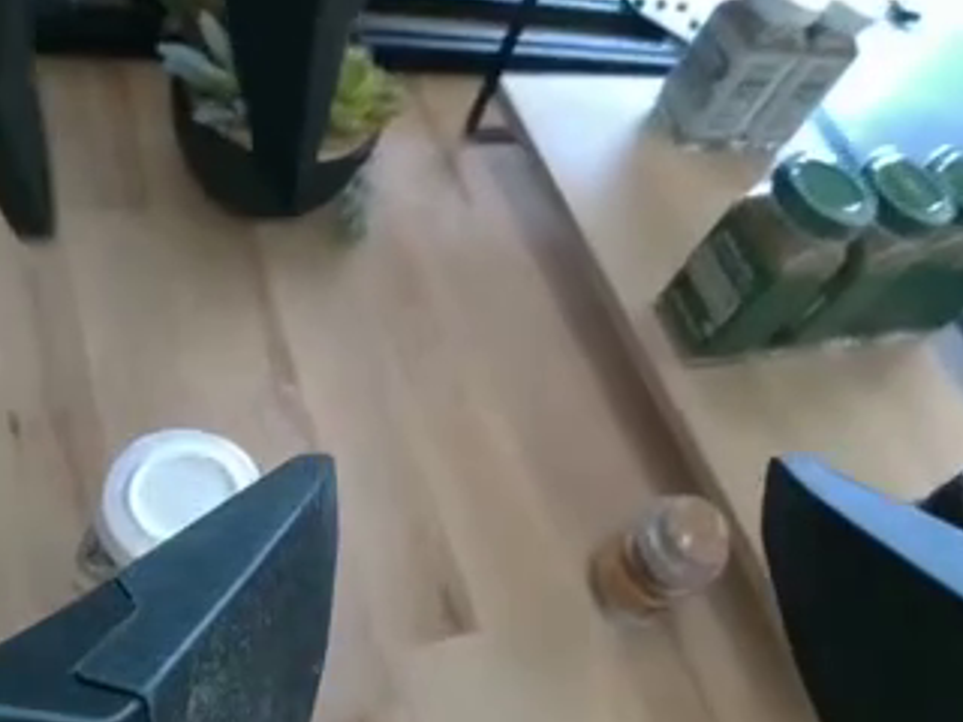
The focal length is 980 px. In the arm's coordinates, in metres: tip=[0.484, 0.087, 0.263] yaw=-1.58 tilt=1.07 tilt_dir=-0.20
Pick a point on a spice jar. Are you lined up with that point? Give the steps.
Spice jar: pixel (663, 561)
Going straight down, the gripper lands: below the image
Offset right in the image ≈ 0.153 m
Offset up in the image ≈ 0.118 m
Image right, in the arm's axes = (cos(yaw), sin(yaw)) = (cos(-1.58), sin(-1.58)) = (-0.009, -1.000)
Image up, in the arm's axes = (-sin(yaw), cos(yaw)) = (1.000, -0.009)
Move = offset right × image right + offset up × image up = 0.153 × (-0.009, -1.000) + 0.118 × (1.000, -0.009) = (0.117, -0.154) m
Target = tip + move = (0.484, 0.087) + (0.117, -0.154) = (0.601, -0.067) m
Length of the move = √(0.117² + (-0.154)²) = 0.193 m
Lined up (within 0.02 m)? 0.193 ≥ 0.02, so no
